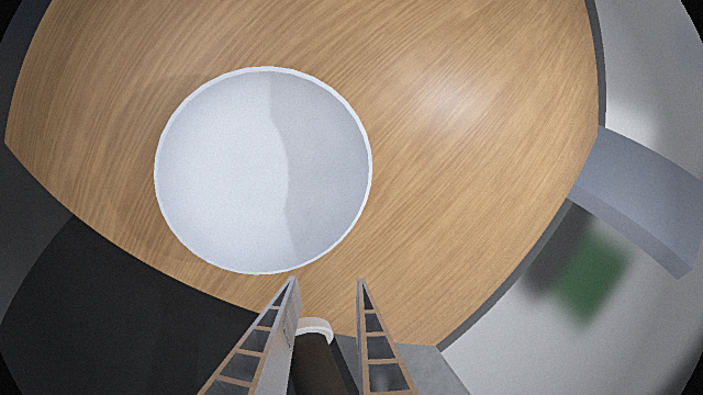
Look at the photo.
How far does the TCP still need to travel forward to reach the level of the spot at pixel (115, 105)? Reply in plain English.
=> Something like 2.3 in.
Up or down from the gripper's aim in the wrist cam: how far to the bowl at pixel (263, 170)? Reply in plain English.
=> Offset is 1.0 in up.
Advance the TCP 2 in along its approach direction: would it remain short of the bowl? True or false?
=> True
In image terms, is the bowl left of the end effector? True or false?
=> True
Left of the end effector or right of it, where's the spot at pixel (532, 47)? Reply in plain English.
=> right
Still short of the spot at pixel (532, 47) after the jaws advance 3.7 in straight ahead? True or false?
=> True
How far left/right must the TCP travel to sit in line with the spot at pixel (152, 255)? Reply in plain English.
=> Maybe 7.7 in left.
